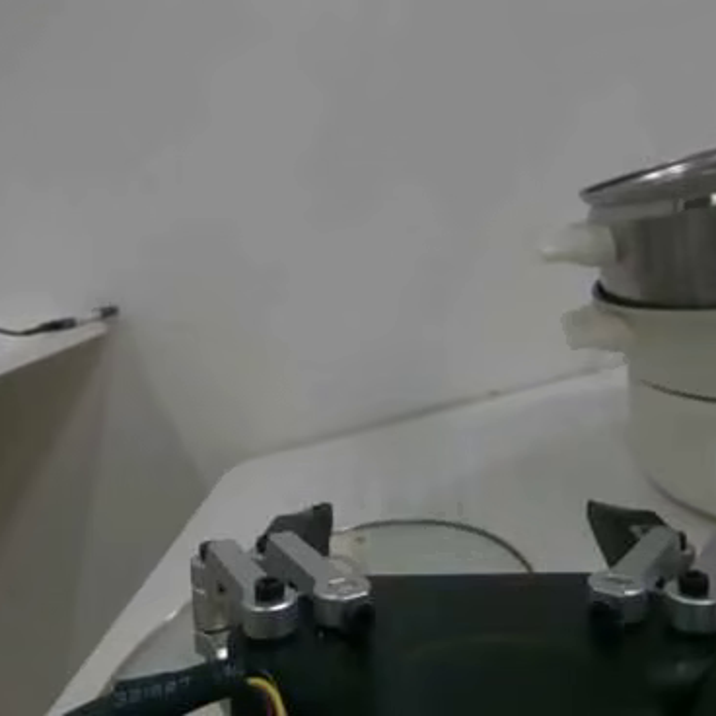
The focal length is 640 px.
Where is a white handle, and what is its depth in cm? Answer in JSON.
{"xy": [580, 244], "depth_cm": 41.2}
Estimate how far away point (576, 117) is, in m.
0.69
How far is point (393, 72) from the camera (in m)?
0.69
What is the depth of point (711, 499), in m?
0.39
